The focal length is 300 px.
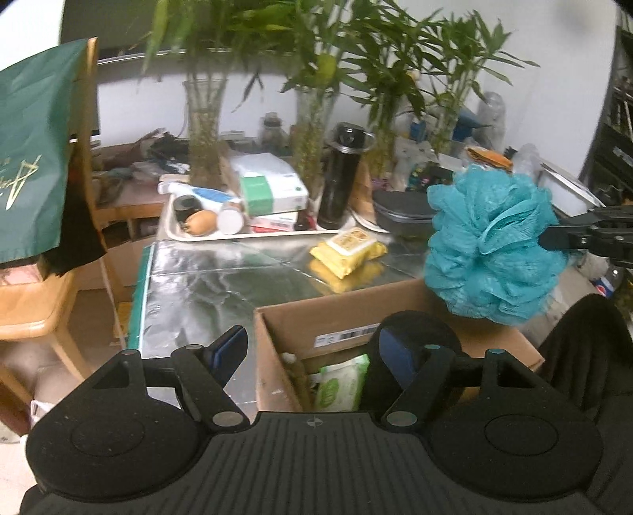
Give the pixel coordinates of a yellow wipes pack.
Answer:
[348, 248]

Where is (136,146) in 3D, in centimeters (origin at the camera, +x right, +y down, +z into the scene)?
(-68.2, -44.6, 91.3)

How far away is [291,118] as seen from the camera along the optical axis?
111.3cm

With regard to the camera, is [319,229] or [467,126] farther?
[467,126]

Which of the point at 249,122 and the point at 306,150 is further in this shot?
the point at 249,122

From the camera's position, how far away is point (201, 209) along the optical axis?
60.2cm

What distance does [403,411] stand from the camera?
0.208ft

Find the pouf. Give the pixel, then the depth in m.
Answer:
(491, 244), 0.169 m

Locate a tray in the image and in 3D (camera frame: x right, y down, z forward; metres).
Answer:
(253, 234), at (-0.122, -0.058, 0.583)

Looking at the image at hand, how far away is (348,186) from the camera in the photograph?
616 mm

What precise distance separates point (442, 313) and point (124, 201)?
3.009ft

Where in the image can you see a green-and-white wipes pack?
(342, 382)

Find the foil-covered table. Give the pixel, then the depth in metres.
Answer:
(206, 285), 0.479 metres

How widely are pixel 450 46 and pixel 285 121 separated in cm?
71.8

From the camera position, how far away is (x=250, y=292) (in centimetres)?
48.8

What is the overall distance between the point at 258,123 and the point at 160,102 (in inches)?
16.63

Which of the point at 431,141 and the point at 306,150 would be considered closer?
the point at 306,150

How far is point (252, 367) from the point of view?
37.8 centimetres

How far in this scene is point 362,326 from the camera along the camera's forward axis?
0.31 meters

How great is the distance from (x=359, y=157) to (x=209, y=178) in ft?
1.15

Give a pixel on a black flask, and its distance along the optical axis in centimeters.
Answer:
(340,178), 60.1 centimeters

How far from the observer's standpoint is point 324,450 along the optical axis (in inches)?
1.95

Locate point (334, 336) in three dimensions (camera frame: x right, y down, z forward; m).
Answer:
(0.022, 0.078, 0.307)
